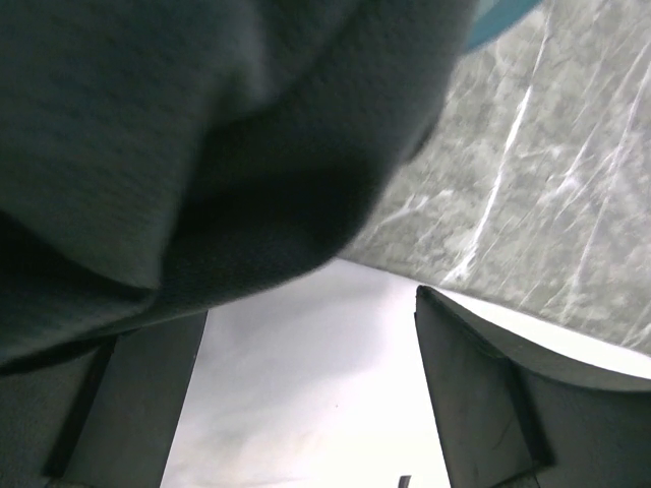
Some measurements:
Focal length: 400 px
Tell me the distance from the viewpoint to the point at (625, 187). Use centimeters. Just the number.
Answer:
26.5
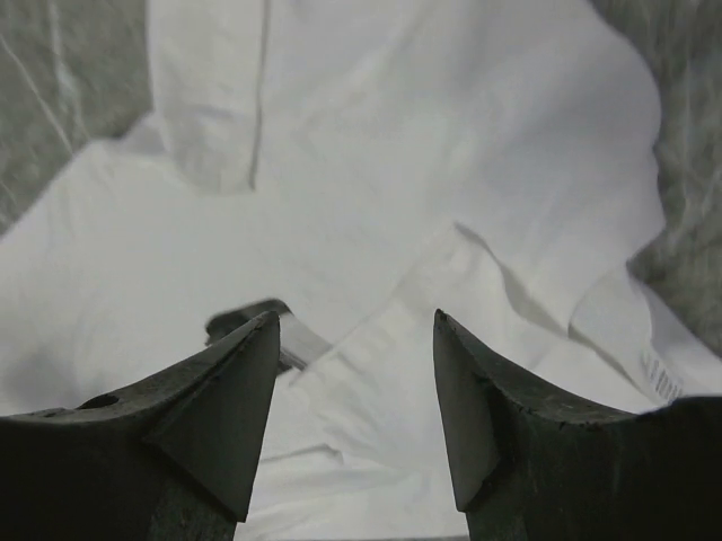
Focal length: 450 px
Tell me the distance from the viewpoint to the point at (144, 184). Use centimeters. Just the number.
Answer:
27.5
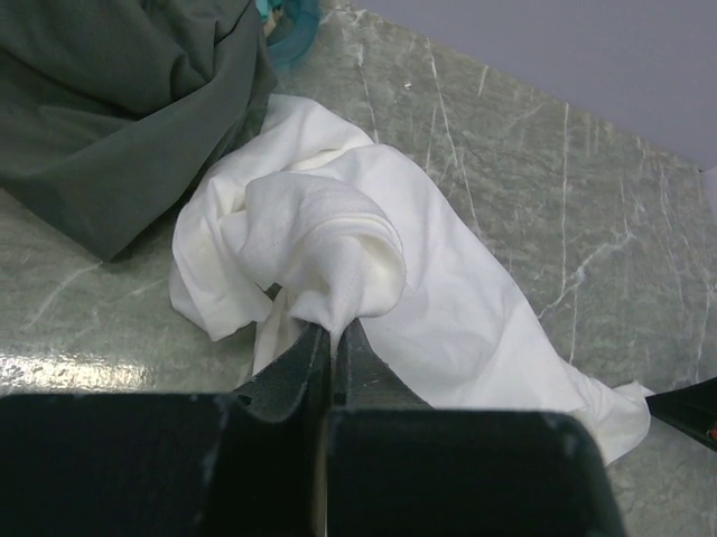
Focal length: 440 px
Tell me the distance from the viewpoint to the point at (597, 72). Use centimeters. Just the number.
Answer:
58.0
